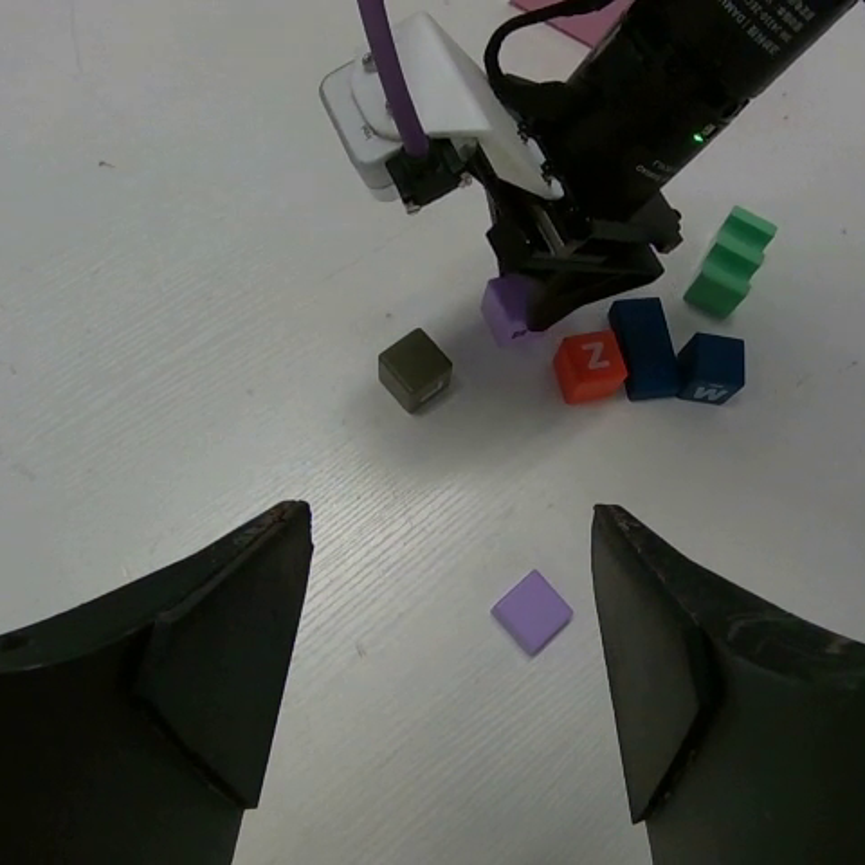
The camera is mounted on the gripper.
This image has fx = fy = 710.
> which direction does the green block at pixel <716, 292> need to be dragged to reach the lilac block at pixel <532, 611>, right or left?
left
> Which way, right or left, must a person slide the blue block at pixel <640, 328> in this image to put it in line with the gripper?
left
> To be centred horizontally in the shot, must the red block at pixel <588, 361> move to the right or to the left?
left
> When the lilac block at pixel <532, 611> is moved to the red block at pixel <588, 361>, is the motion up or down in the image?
up
